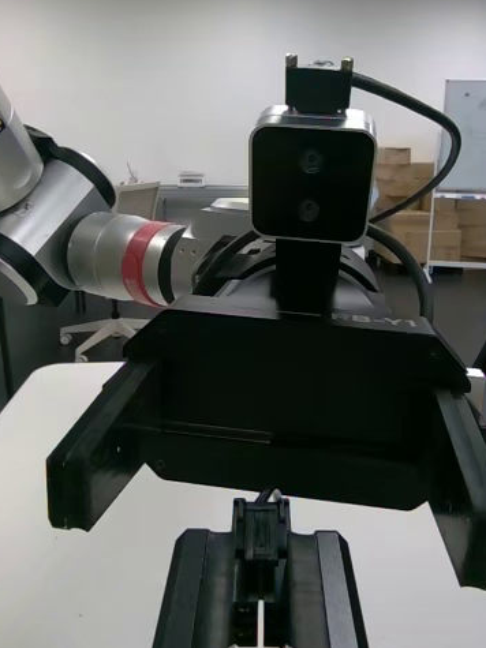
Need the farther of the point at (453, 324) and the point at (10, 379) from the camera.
The point at (453, 324)
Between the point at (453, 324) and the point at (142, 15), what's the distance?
Approximately 3.71 m
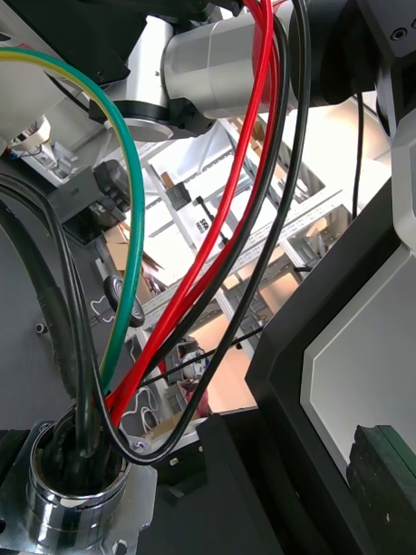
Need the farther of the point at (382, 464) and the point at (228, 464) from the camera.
The point at (228, 464)
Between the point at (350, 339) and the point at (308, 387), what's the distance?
Approximately 0.03 m
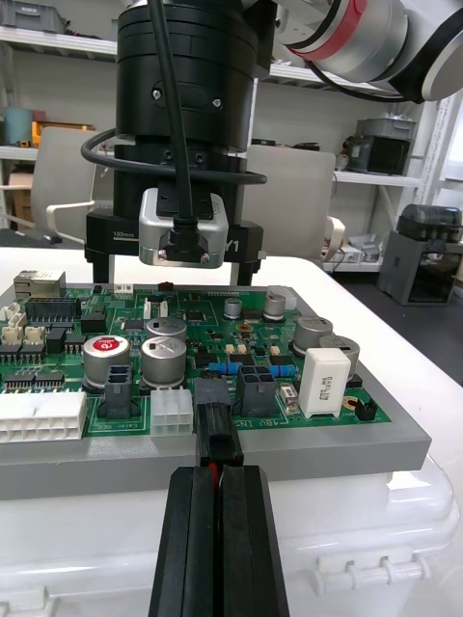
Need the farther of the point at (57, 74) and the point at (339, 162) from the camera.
The point at (339, 162)
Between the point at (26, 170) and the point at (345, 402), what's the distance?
Approximately 2.50 m
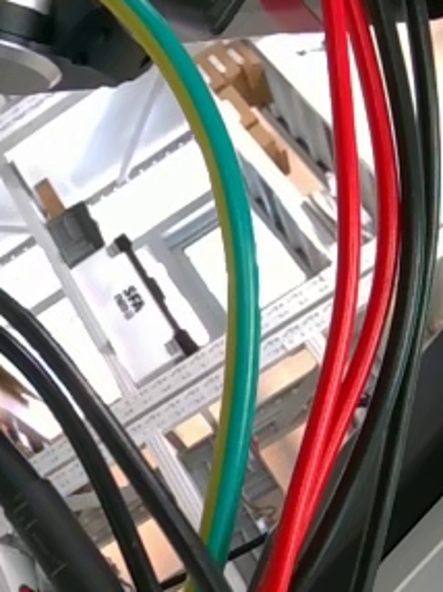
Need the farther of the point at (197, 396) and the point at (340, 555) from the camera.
The point at (197, 396)
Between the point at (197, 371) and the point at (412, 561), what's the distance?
Approximately 3.67 m
